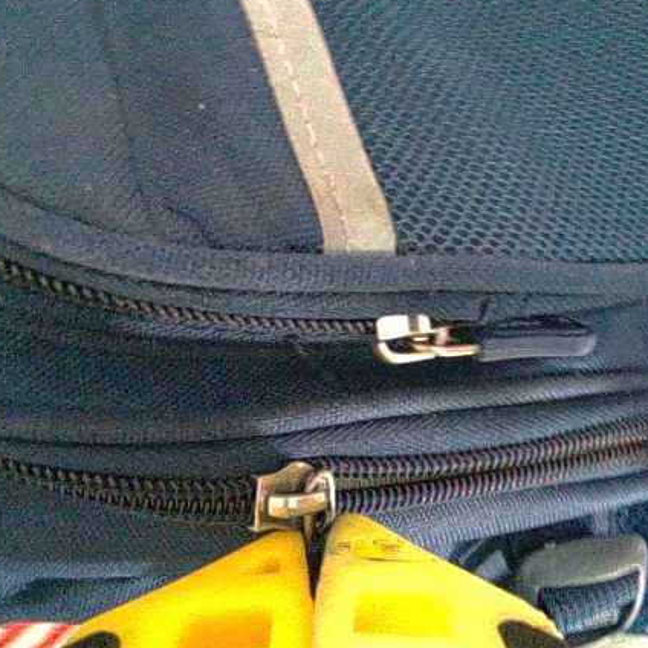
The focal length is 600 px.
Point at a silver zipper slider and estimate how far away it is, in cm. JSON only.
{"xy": [295, 495], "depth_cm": 9.3}
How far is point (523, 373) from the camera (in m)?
0.115
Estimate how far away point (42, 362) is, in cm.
10.1
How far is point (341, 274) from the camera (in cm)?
9.3
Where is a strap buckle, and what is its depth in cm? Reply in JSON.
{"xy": [587, 564], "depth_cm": 13.1}
